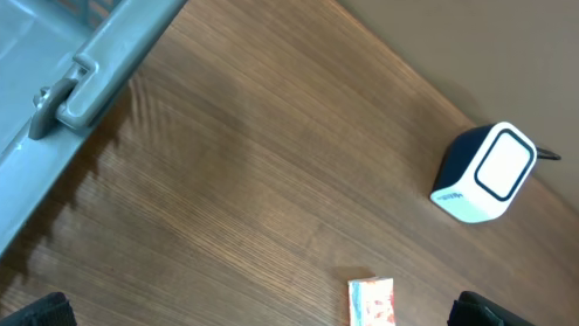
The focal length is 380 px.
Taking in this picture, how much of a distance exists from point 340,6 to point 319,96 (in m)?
0.141

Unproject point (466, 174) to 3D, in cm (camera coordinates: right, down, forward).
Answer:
(22.5, 1.6, 49.9)

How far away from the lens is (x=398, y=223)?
51.5 cm

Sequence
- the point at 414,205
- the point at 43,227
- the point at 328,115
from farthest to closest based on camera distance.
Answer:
1. the point at 414,205
2. the point at 328,115
3. the point at 43,227

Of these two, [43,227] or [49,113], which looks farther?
[43,227]

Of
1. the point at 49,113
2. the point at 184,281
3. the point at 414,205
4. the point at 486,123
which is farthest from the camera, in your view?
the point at 486,123

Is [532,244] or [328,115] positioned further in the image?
[532,244]

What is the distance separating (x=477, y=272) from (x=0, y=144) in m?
0.613

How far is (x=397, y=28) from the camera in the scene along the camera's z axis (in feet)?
1.763

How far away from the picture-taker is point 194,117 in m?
0.418

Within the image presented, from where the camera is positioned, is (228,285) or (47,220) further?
(228,285)

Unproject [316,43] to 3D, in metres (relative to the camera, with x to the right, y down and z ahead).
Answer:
(0.034, -0.156, 0.509)

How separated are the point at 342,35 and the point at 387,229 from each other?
269mm

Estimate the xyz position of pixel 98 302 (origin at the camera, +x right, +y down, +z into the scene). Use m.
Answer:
(-0.181, 0.132, 0.343)

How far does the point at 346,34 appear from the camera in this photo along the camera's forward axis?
53.5 cm

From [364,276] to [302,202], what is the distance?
0.124 meters

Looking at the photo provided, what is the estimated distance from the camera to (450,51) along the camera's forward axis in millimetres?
531

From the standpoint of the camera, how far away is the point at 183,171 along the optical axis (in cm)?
40.2

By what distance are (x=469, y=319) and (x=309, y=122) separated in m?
0.404

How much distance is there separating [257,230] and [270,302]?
80 mm

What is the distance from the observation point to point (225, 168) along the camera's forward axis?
16.65 inches

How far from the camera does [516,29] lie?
0.467m

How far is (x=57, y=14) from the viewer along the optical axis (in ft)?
1.209
